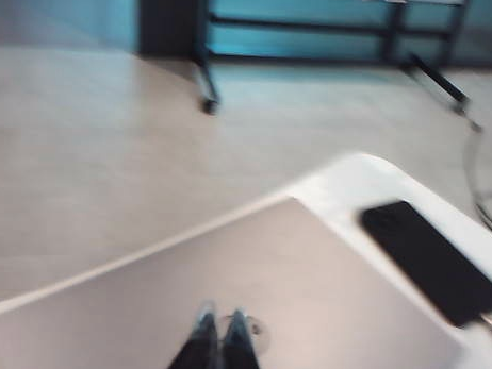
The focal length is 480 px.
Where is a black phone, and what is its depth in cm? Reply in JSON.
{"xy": [447, 279], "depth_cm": 49.0}
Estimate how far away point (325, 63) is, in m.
2.639
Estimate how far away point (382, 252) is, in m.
0.525
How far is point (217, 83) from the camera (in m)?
2.252
